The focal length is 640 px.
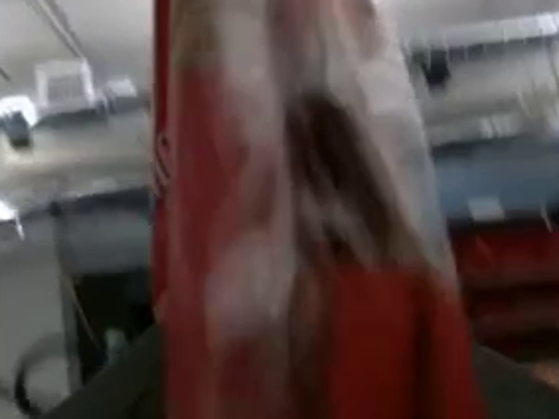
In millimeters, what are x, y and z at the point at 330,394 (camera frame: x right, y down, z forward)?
(5, 18, 65)

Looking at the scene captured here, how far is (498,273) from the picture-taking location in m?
3.998

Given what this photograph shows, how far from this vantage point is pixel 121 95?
12.139 feet

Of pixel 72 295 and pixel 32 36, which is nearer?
pixel 32 36

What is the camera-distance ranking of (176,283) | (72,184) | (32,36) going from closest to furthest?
(176,283), (32,36), (72,184)

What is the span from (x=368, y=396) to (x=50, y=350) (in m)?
4.740

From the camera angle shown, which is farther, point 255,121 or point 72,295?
point 72,295

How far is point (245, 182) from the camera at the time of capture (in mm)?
71

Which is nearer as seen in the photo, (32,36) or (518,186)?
(32,36)

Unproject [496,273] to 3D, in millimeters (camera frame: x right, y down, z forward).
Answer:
(1298, 384, 4000)

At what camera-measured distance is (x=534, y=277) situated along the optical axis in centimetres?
396.5

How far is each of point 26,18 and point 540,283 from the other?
3.251 meters

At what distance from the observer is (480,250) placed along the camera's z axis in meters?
4.087

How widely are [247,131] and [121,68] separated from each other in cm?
372.0

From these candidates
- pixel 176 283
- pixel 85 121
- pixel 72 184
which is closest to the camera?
pixel 176 283

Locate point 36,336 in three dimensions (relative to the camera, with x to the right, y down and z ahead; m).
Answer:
(-1.730, 0.905, 4.427)

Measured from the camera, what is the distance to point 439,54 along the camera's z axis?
143.35 inches

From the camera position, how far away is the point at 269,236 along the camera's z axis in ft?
0.228

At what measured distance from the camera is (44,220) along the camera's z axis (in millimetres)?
4633

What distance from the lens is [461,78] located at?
12.797 feet

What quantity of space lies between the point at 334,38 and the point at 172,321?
3.7 centimetres

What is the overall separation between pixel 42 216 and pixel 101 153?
0.912 meters

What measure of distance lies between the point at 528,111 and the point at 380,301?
4.566m
